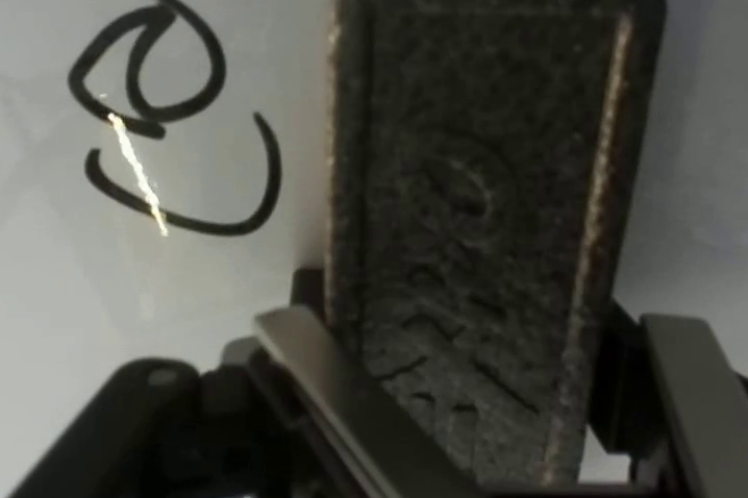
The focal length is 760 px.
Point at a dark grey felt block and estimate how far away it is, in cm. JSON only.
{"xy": [496, 43], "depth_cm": 11.5}
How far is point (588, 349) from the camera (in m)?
0.132
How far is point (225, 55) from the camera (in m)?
0.147
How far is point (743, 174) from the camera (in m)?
0.158
